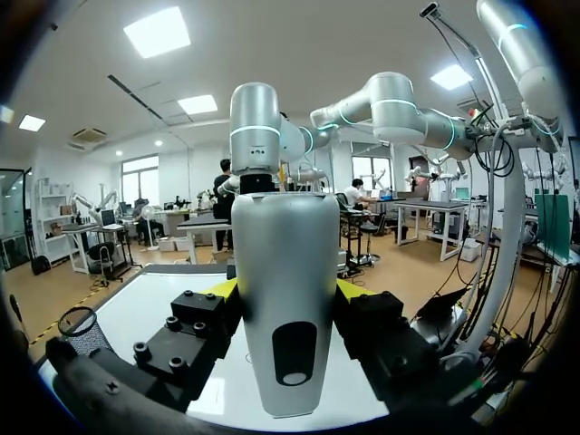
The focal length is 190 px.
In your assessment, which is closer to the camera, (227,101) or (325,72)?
(325,72)

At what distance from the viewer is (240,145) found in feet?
1.042

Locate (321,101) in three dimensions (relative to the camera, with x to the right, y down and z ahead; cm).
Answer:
(58.8, -204.0, 311.3)

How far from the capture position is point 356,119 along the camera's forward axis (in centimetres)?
53.7

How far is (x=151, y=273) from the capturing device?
0.534 m

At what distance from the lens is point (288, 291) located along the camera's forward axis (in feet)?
0.266

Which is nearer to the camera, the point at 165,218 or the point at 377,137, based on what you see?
the point at 377,137

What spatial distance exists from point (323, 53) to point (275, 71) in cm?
71.1

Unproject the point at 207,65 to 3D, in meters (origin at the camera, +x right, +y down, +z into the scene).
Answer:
(-0.991, -1.776, 1.667)

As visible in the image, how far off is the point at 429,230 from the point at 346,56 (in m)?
3.646

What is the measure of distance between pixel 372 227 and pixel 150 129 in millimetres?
4617

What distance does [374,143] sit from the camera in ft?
17.200

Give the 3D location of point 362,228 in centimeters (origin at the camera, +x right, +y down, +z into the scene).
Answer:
(102.1, 24.1, 256.4)

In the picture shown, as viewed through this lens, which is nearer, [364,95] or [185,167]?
[364,95]

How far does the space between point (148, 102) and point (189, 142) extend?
7.732 ft

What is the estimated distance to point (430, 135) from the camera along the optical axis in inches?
14.85

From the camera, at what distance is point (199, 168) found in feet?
15.820

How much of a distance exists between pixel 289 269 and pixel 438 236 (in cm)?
363.5

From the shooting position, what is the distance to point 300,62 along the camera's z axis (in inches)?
73.68

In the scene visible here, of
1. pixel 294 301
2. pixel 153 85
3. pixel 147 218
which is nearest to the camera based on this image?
pixel 294 301

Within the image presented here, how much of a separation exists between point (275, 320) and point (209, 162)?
5429 millimetres

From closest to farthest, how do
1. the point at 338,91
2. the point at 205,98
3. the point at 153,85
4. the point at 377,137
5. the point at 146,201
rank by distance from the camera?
the point at 377,137
the point at 153,85
the point at 205,98
the point at 338,91
the point at 146,201

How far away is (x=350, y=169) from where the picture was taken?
17.279ft
